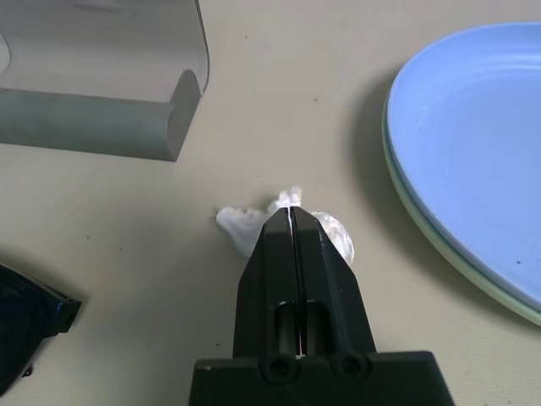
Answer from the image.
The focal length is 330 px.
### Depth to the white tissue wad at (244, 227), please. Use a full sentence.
From the lens, the white tissue wad at (244, 227) is about 6.4 inches away.

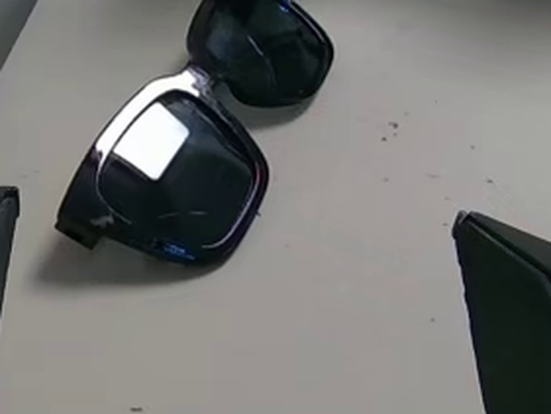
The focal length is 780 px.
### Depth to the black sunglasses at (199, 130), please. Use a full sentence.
From the lens, the black sunglasses at (199, 130) is about 9.9 inches away.

